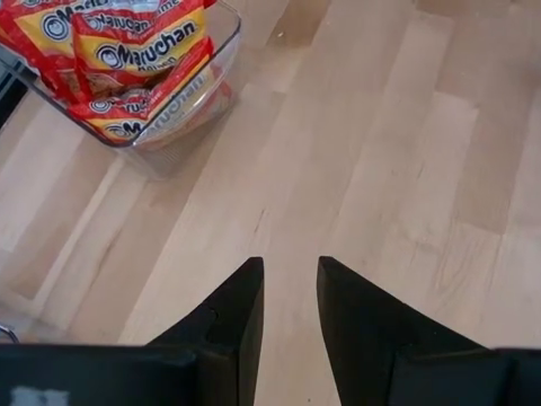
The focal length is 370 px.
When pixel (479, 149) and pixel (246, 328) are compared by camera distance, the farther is pixel (479, 149).
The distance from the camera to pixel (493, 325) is 12.0 in.
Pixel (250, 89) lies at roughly 15.7 in from the camera.
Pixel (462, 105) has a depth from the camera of 14.9 in.
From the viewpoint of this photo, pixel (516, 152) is 14.1 in away.
